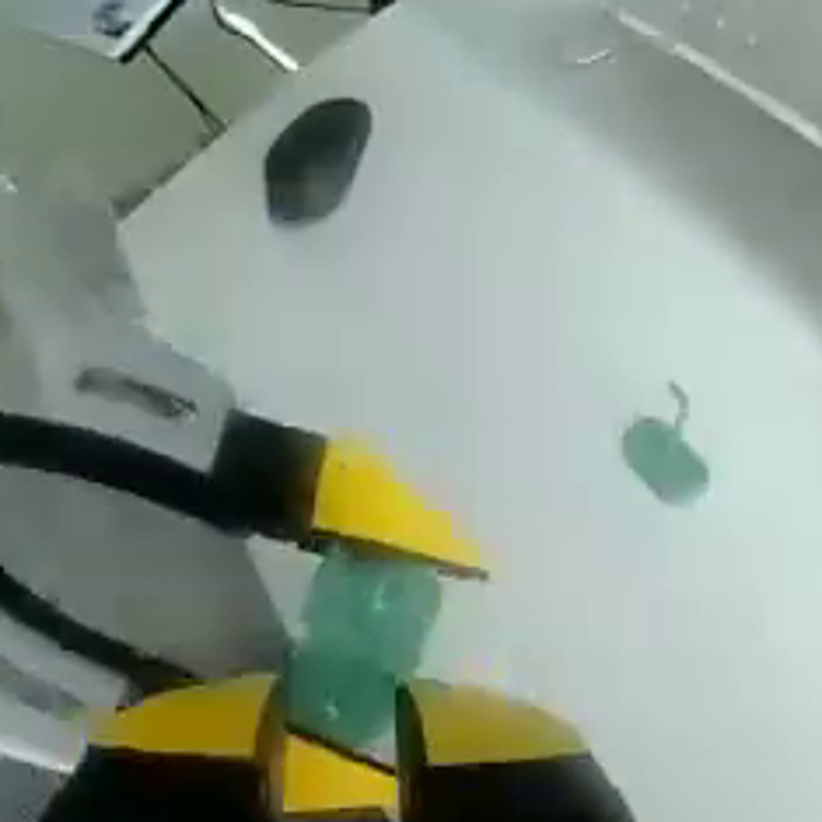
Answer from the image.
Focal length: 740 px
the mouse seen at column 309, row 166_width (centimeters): 6.3
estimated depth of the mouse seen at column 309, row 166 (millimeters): 480
